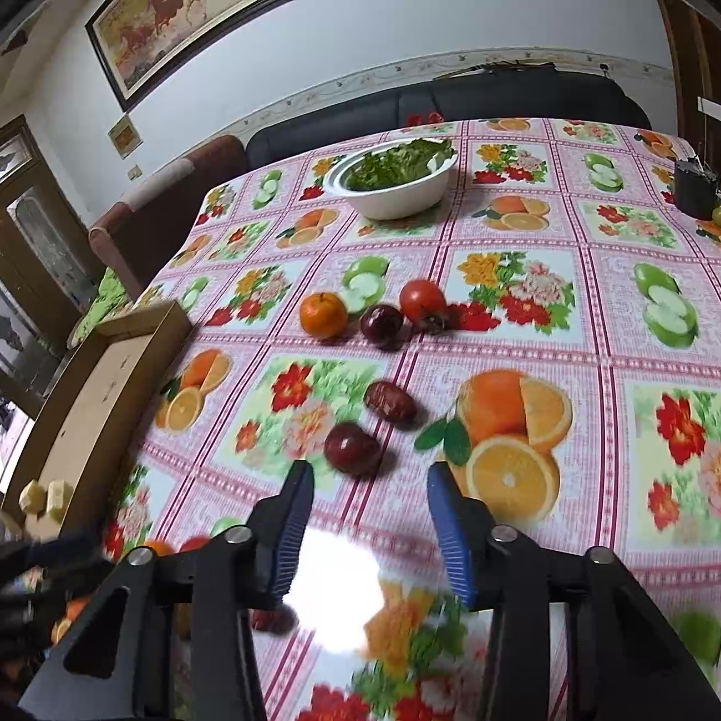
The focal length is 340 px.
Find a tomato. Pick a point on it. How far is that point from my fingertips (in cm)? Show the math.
Where the fingertips would meet: pixel (371, 476), depth ≈ 12.9 cm
Tomato: pixel (422, 301), depth ≈ 20.6 cm
Ahead = object depth - fingertip depth = 20.6 - 12.9 = 7.7 cm
Right of the fingertips ≈ 3.2 cm
Down from the fingertips ≈ -8.6 cm
Distance = √(ahead² + right² + down²) = √(7.7² + 3.2² + (-8.6)²) = 12.0 cm
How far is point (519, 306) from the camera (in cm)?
21.3
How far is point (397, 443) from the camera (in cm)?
18.0
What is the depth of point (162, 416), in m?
0.257
